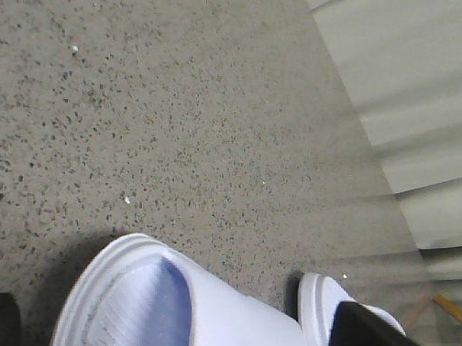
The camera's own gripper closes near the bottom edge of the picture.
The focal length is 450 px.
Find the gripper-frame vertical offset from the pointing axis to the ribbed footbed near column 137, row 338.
48 millimetres down.
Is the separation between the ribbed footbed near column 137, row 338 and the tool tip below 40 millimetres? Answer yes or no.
No.
